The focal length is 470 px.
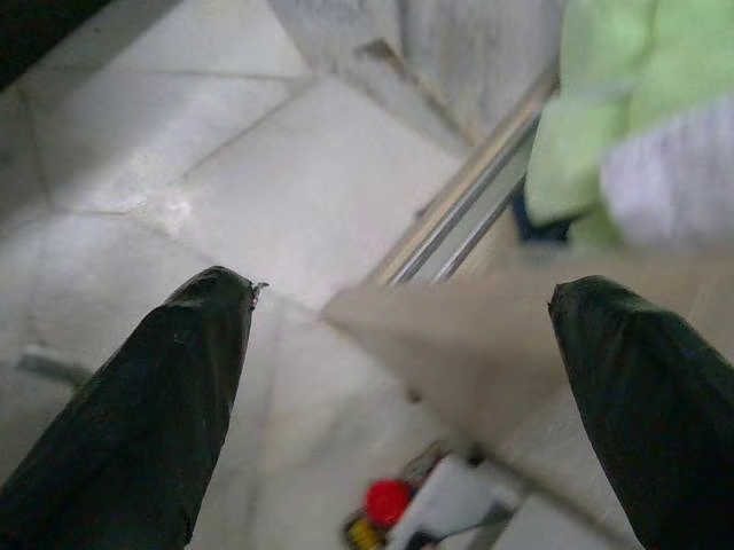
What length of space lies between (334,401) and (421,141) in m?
0.393

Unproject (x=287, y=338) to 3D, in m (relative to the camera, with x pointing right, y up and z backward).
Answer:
(-0.109, -0.092, -0.632)

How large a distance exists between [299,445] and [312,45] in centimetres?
54.5

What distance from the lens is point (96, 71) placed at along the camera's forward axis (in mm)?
569

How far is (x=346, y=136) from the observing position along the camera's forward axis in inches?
25.80

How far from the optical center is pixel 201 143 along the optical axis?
0.607m

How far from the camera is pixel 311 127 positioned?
641mm

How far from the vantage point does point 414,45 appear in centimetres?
67.7

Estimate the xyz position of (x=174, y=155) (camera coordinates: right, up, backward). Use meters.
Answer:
(-0.248, 0.147, -0.599)

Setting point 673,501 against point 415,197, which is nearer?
point 673,501

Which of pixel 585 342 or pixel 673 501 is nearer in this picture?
pixel 673 501

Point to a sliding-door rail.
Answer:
(486,221)

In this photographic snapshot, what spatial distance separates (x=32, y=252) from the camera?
556 mm

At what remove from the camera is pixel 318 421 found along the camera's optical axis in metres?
0.639

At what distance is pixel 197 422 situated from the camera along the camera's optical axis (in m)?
0.073

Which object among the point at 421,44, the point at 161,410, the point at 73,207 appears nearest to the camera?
the point at 161,410

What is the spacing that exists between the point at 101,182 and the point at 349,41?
1.237 ft

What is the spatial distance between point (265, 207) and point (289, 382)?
0.236 m
